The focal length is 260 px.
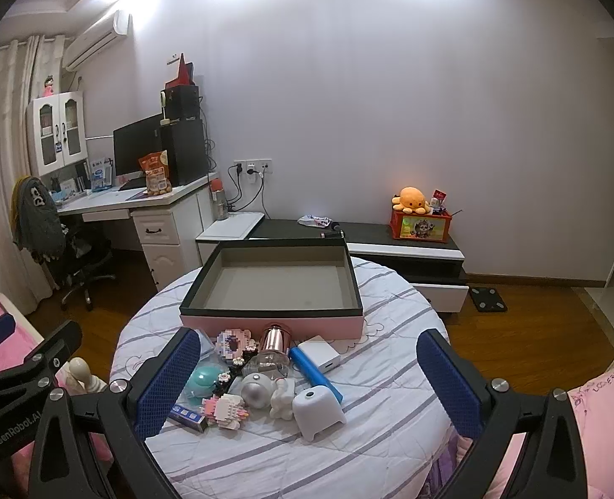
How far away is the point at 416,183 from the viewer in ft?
4.655

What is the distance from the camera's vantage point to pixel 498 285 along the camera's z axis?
156.0cm

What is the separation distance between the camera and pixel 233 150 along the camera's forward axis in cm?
149.9

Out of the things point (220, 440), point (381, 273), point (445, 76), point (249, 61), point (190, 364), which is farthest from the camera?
point (249, 61)

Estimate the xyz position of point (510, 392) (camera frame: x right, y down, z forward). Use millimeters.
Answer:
(66, 45, 54)

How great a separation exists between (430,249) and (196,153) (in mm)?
1427

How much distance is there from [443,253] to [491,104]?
0.998m

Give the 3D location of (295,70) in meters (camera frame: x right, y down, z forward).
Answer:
(-0.066, -1.022, 1.225)

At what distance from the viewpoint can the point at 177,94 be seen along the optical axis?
1.104m

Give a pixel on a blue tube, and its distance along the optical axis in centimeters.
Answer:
[311,369], 30.5 centimeters

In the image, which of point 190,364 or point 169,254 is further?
point 169,254

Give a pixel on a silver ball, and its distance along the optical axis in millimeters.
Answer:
[256,390], 263 millimeters

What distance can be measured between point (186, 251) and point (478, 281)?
195.1 cm

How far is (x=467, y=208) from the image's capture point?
4.652 ft

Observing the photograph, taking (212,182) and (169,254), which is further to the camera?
(212,182)

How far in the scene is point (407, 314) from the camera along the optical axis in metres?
0.412

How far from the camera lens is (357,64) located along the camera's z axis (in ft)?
3.795

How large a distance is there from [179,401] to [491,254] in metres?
1.941

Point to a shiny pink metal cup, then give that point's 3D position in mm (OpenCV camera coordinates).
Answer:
(275,337), at (-44, 121, 342)

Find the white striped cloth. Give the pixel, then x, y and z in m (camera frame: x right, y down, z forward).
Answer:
(312, 465), at (0.005, 0.228, 0.203)

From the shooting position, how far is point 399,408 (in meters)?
0.259
